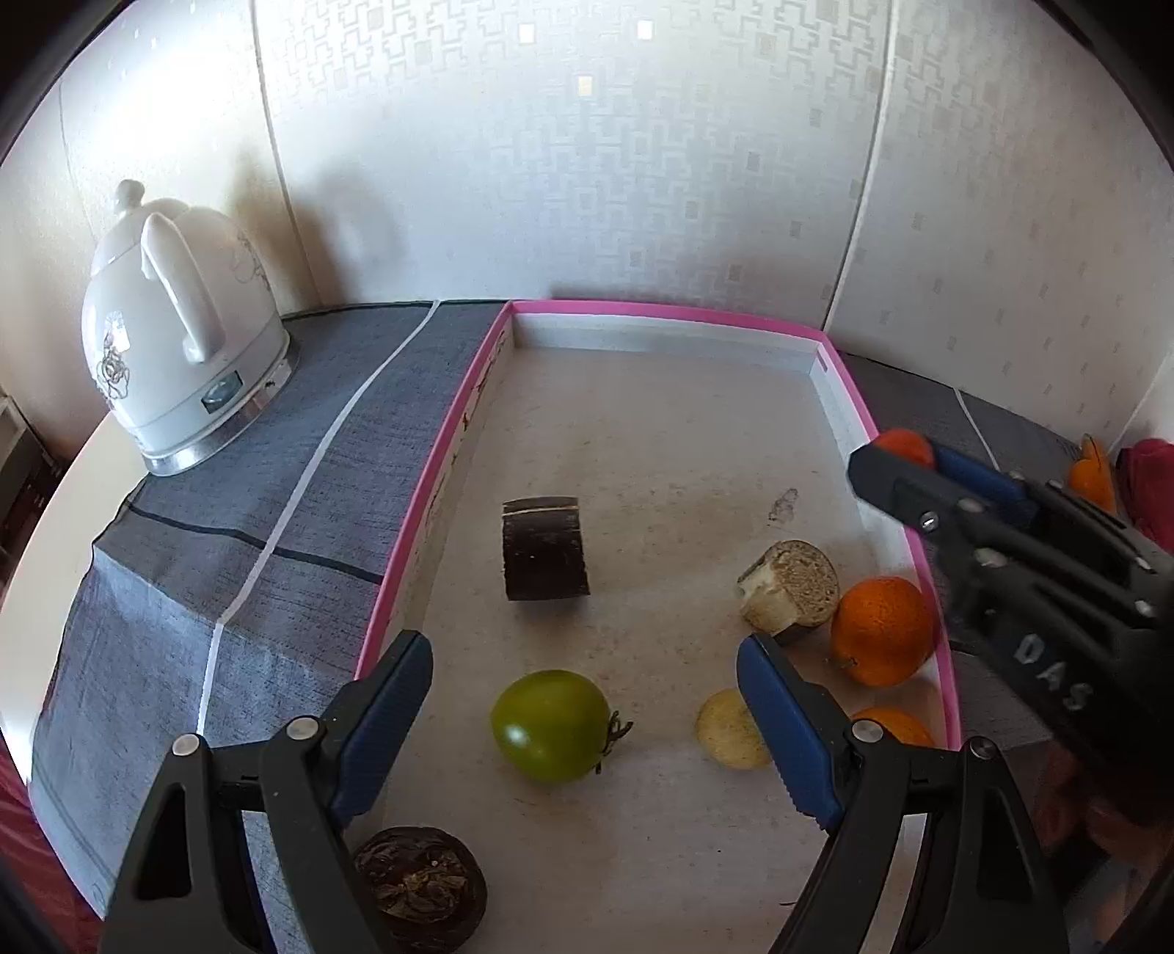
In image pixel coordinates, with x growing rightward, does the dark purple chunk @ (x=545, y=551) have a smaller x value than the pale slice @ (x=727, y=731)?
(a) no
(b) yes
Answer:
b
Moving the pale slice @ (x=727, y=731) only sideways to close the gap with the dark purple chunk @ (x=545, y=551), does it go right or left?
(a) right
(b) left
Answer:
b
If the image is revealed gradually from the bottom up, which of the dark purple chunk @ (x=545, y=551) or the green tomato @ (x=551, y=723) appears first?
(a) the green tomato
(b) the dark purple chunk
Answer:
a
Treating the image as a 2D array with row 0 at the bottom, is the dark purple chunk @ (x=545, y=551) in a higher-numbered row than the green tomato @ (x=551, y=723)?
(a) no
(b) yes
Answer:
b
